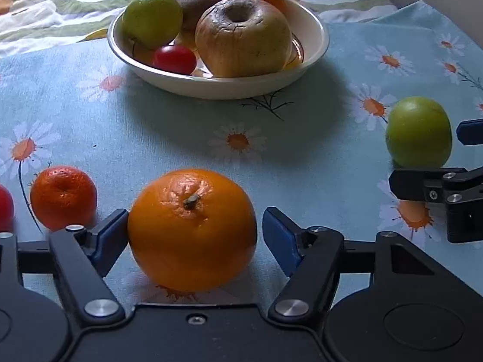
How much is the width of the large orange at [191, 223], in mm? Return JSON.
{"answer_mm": 52}

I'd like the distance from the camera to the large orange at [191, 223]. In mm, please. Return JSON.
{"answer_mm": 118}

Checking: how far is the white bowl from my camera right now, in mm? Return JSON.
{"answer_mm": 288}

